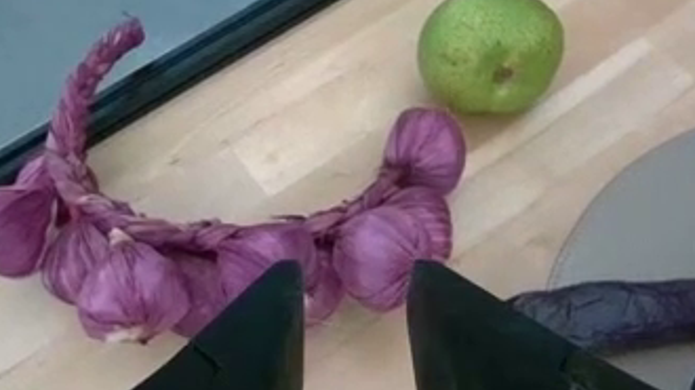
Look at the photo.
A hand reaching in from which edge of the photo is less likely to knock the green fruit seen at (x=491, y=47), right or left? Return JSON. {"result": "left"}
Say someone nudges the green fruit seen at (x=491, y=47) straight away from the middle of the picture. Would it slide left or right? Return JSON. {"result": "right"}
